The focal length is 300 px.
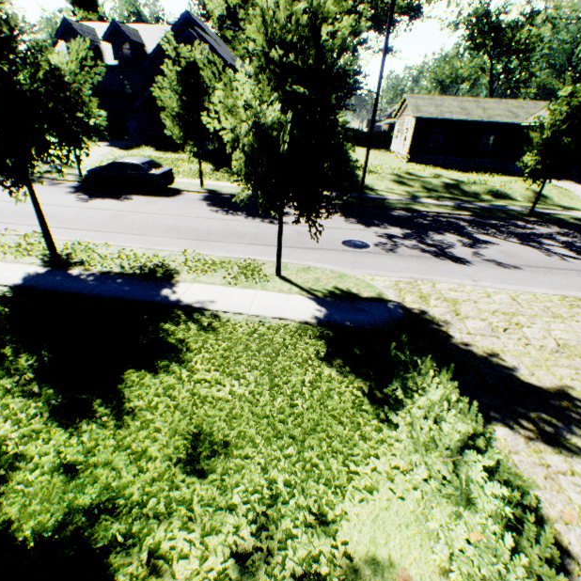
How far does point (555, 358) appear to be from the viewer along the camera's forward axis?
6260 millimetres

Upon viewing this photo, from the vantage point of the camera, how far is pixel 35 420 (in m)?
3.96

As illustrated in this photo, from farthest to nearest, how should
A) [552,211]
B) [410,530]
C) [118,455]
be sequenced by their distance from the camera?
[552,211], [118,455], [410,530]

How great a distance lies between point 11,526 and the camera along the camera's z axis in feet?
9.02

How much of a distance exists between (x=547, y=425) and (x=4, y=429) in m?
7.59

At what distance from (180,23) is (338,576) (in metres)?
39.6

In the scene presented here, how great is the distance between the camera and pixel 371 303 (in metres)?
7.67

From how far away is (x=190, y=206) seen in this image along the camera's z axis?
49.6 feet

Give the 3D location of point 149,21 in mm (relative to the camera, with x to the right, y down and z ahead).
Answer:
(-31877, -61041, 68659)

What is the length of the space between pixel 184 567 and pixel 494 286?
9.96 m

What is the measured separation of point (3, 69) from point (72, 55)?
6.09ft

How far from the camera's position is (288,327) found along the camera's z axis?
6.60 m

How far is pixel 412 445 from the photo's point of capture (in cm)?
383

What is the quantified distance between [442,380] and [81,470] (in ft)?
16.0

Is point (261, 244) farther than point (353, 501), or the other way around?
point (261, 244)

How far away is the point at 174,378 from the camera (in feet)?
16.0

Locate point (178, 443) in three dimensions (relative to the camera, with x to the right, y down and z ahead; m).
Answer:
(-1.40, 1.91, 3.73)

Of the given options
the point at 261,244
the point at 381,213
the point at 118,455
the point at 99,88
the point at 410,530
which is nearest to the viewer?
the point at 410,530

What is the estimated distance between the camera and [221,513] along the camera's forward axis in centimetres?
297

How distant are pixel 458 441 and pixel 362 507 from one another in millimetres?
1443

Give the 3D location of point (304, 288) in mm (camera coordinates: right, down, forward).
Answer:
(367, -63, 8151)

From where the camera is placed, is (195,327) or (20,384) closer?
(20,384)

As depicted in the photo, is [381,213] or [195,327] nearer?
[195,327]
